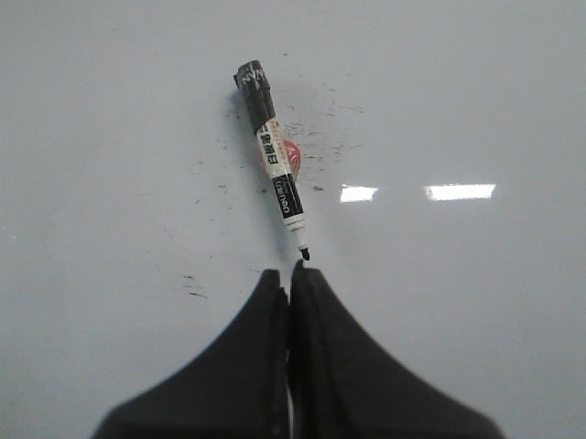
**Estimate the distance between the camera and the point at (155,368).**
About 33cm

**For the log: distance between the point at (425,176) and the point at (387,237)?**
About 5cm

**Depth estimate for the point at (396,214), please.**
About 32cm

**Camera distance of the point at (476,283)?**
About 32cm

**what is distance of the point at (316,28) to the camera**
About 33cm

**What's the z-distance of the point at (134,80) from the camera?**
About 33cm

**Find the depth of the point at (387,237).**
About 32cm

